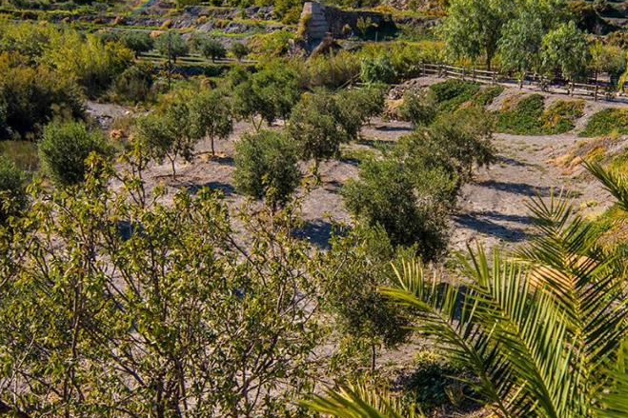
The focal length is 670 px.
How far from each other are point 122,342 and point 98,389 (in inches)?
21.5

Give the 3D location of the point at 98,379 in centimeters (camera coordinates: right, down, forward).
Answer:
(-170, 138, 560)

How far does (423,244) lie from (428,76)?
30.8m

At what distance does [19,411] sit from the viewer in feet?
16.7

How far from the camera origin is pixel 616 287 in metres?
4.01

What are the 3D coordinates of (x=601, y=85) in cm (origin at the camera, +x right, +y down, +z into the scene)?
(1576, -685, 3523)

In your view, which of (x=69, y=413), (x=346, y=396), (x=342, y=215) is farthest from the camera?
(x=342, y=215)

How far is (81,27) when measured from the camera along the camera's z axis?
61.9m

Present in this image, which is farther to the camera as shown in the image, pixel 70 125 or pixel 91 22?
pixel 91 22

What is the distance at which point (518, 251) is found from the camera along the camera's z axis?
4786 millimetres

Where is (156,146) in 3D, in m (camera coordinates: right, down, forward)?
(-5.23, -2.09, 24.16)

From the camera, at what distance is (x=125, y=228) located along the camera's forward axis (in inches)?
760

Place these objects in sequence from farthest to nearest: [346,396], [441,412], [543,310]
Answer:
[441,412], [543,310], [346,396]

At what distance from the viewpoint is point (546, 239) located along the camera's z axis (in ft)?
14.5

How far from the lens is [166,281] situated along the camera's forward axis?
5.95m

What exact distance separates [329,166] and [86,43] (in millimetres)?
26767

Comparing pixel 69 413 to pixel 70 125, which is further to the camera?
pixel 70 125

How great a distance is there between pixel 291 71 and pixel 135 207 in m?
36.4

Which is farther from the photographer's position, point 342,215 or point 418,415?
point 342,215

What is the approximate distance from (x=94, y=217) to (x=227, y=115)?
2270cm

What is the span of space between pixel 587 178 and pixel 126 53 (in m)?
34.5

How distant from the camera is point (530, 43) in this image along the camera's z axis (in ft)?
113

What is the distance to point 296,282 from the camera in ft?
23.7
